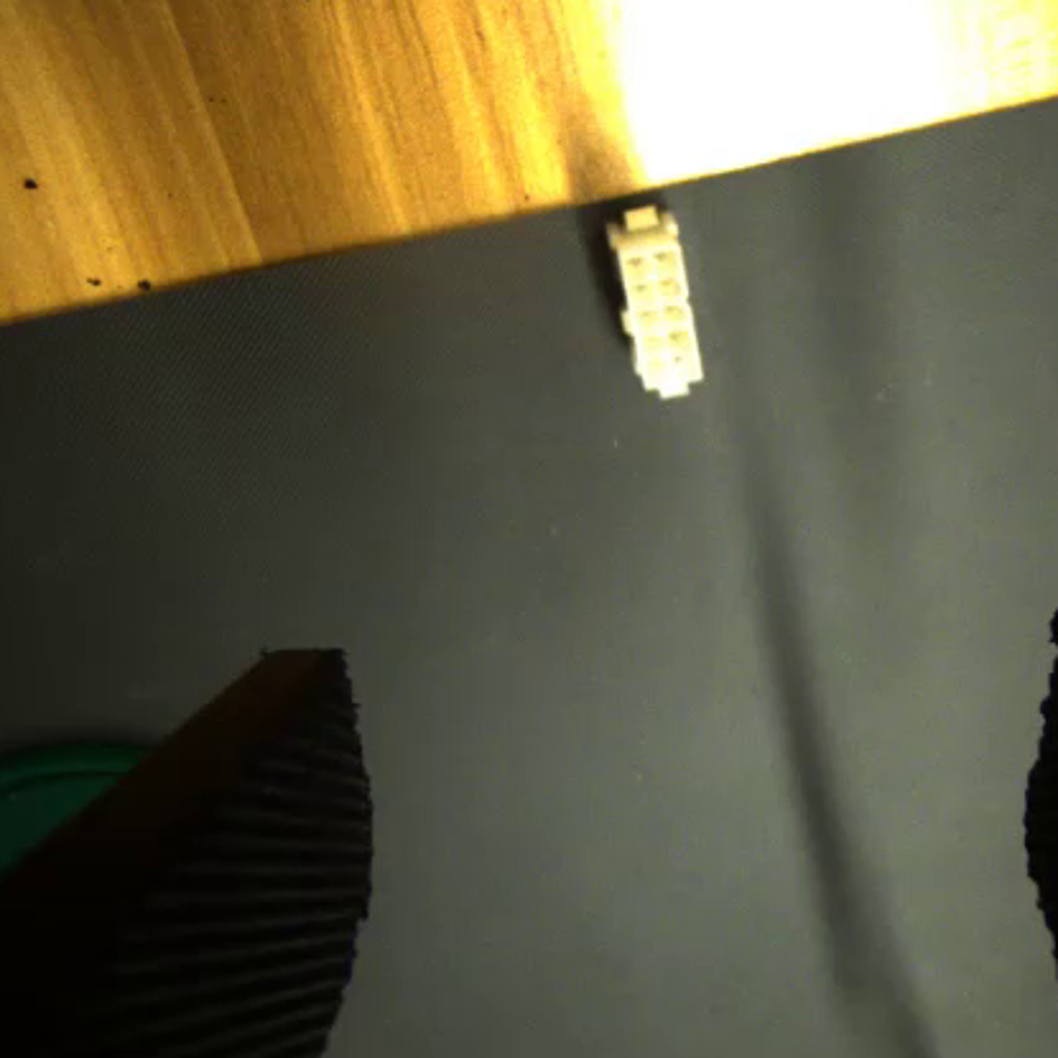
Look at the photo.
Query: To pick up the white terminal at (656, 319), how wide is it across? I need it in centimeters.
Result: 1.1 cm
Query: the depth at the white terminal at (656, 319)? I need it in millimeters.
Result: 262 mm
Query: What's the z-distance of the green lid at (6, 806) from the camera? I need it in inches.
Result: 11.5 in
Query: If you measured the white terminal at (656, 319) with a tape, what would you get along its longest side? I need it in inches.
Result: 1.3 in
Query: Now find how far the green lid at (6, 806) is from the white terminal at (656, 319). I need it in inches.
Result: 6.0 in
